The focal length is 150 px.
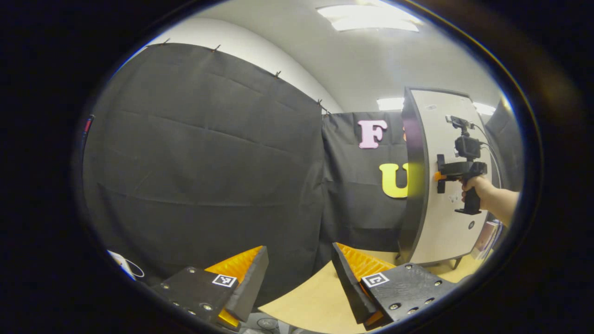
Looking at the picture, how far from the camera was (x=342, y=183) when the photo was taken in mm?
1136

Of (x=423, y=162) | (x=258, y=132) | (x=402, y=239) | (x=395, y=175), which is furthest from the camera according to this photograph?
(x=395, y=175)

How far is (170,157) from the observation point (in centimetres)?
45.1

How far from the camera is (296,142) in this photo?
1.074 meters

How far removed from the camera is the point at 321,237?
3.528 ft

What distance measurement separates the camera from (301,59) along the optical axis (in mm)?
1739

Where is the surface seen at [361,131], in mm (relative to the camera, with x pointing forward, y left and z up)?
(1284, -606, 400)

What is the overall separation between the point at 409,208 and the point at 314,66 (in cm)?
257.5

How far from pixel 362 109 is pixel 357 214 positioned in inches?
125.03

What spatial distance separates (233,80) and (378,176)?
1.287 metres

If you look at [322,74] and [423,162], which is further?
[322,74]

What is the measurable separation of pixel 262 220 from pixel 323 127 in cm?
110.8

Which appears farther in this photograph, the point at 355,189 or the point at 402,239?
the point at 355,189

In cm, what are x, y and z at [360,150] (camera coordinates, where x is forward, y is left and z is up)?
(121.3, -55.5, 18.8)

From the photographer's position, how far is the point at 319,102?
4.748 ft

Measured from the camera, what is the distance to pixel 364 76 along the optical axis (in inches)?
75.51

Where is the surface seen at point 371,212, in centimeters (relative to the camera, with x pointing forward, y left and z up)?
(95.4, -54.3, -36.3)

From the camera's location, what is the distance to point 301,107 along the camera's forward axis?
1178mm

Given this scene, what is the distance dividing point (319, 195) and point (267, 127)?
0.715m

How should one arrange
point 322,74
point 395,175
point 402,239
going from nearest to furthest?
point 402,239 < point 395,175 < point 322,74

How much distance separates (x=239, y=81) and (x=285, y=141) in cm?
55.8

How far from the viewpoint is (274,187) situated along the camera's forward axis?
87.2cm
